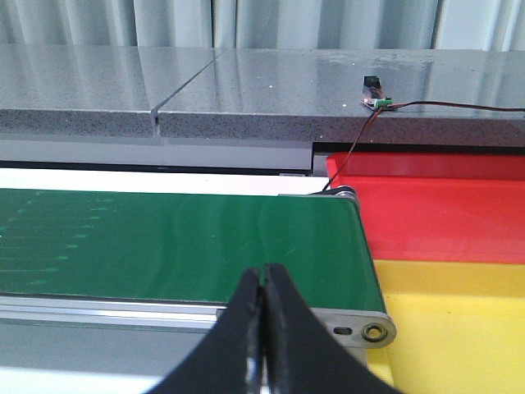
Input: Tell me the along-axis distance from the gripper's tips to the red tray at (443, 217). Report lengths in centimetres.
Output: ~34.9 centimetres
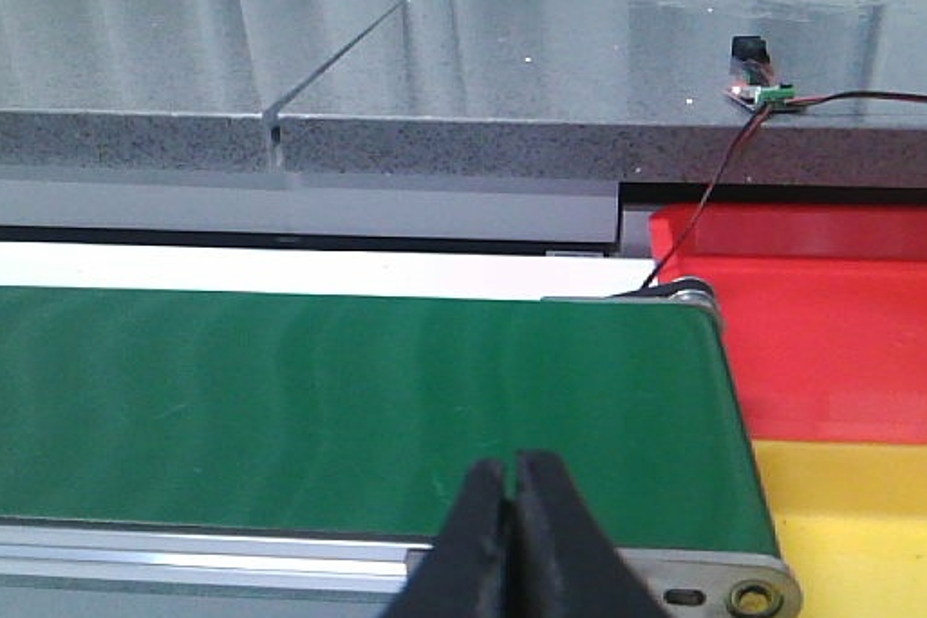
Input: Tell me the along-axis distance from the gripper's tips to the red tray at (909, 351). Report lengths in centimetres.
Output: ~34.6 centimetres
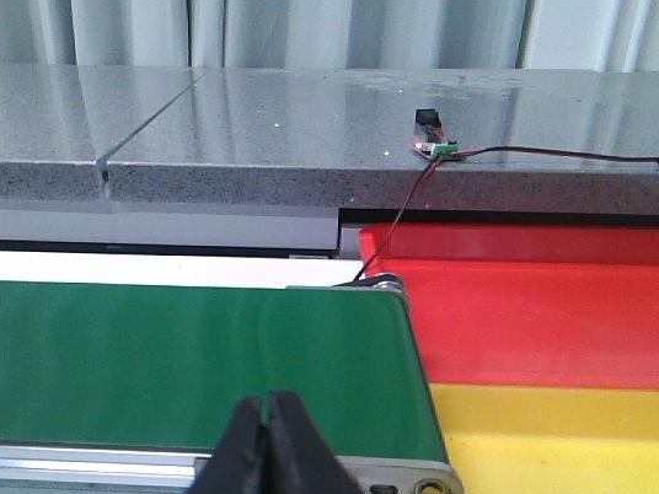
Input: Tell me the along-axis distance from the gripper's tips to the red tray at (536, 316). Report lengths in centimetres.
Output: ~35.8 centimetres
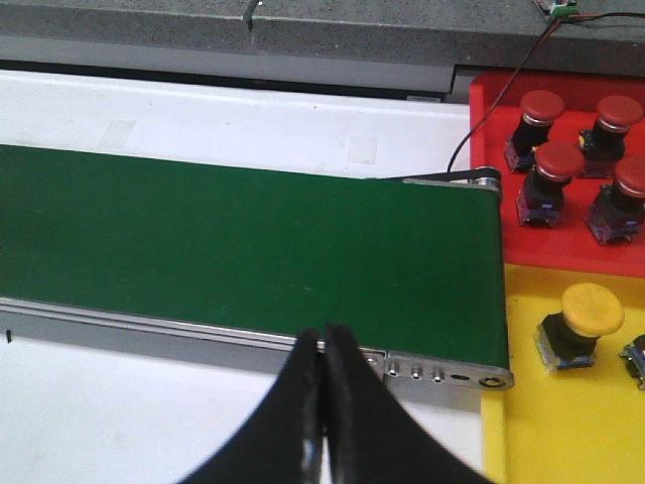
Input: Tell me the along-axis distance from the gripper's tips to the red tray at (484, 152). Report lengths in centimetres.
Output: ~37.6 centimetres
